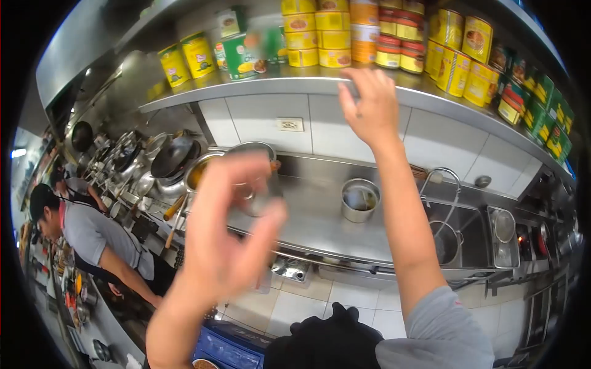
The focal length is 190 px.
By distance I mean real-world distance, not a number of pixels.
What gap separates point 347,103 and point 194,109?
0.920m

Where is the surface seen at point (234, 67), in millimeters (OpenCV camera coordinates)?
(-159, -297, 371)

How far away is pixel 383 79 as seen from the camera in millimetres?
255

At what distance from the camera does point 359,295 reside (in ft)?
4.176

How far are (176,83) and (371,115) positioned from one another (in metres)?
0.774

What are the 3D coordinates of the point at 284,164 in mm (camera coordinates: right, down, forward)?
(-114, -177, 1363)

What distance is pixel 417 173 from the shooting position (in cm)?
72.1

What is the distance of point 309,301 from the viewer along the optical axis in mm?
1259

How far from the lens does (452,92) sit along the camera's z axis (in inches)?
11.45

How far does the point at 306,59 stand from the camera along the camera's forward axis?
39.9cm

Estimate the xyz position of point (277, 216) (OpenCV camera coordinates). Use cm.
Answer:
(-2.1, 2.5, 17.4)

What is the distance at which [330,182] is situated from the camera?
4.146 ft

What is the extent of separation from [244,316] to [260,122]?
4.660 ft

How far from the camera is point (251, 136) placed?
899mm

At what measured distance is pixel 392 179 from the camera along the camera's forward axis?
0.937 ft

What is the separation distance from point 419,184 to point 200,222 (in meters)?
0.896
